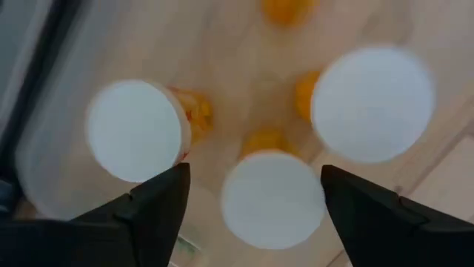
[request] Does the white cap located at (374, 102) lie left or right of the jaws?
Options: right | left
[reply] right
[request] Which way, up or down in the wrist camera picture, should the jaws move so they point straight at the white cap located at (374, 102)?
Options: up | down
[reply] up
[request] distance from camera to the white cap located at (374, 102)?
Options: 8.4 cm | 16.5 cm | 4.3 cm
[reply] 8.4 cm
